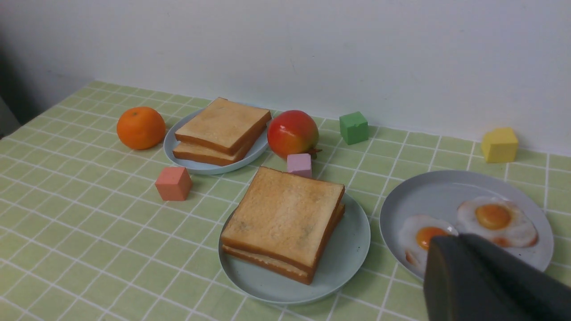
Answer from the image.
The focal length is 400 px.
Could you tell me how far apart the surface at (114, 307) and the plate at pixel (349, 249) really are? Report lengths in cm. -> About 28.5 cm, straight-line.
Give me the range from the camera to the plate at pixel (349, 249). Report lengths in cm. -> Maybe 48.7 cm.
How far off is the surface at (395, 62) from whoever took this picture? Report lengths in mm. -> The surface at (395, 62) sits about 585 mm away.
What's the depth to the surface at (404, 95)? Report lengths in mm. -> Somewhere near 613 mm.
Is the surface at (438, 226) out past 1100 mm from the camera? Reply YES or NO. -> NO
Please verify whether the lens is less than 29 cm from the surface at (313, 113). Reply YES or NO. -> NO
